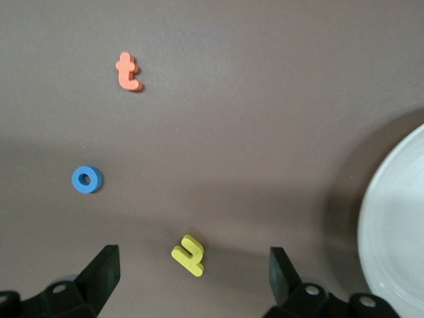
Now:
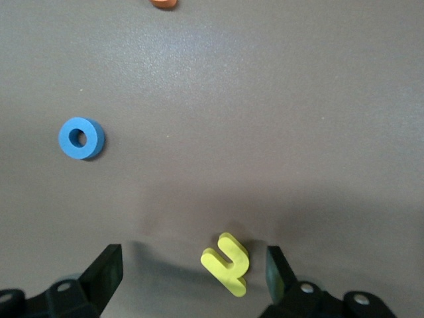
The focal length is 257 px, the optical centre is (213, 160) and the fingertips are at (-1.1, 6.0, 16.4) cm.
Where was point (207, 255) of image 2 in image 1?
[175, 250]
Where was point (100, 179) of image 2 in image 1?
[100, 205]
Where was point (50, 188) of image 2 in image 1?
[67, 213]
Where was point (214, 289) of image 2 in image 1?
[182, 272]
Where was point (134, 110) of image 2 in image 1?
[121, 159]
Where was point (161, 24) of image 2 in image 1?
[134, 102]
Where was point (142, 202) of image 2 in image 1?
[129, 218]
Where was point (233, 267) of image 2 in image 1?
[192, 257]
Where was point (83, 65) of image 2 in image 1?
[84, 131]
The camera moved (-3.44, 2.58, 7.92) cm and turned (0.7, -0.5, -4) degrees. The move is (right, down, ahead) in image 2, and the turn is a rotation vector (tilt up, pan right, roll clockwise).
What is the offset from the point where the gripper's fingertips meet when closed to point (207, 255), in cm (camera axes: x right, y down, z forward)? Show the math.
Same point in image 1: (175, 250)
Lens distortion: small
Corrected for the turn = (175, 250) rotated by (-0.7, 0.5, 4) degrees = (171, 251)
Shift in x = 171 − 207 = -36 px
Pixels from centre = 171 − 213 = -42 px
Depth = (focal length × move right − pixels from centre × move ahead) / shift = (257 × (-3.44) − (-42) × 7.92) / (-36) = (-884.08 − (-332.64)) / (-36) = -551.44 / (-36) = 15.3 cm
Right of the camera = (x − centre x) × depth / focal length = (207 − 213) × 15.3 / 257 = -0.4 cm
Down from the camera = (y − centre y) × depth / focal length = (255 − 160) × 15.3 / 257 = 5.7 cm
Offset = (right, down, depth) − fingertips = (-0.4, 5.7, 15.3) − (-1.1, 6.0, 16.4) = (0.7, -0.3, -1.1) cm
If I closed now, would that point be between the fingertips? yes
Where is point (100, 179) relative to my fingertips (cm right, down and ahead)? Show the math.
Same point in image 1: (100, 205)
Lens distortion: small
Corrected for the turn = (100, 205) rotated by (-0.7, 0.5, 4) degrees = (99, 200)
Shift in y = 200 − 179 = 21 px
Pixels from centre = 200 − 160 = 40 px
Depth = (focal length × move down − pixels from centre × move ahead) / shift = (257 × 2.58 − 40 × 7.92) / 21 = (663.06 − 316.8) / 21 = 346.26 / 21 = 16.5 cm
Right of the camera = (x − centre x) × depth / focal length = (100 − 213) × 16.5 / 257 = -7.3 cm
Down from the camera = (y − centre y) × depth / focal length = (179 − 160) × 16.5 / 257 = 1.2 cm
Offset = (right, down, depth) − fingertips = (-7.3, 1.2, 16.5) − (-1.1, 6.0, 16.4) = (-6.2, -4.8, 0.1) cm
If I closed now, would that point be between the fingertips? no
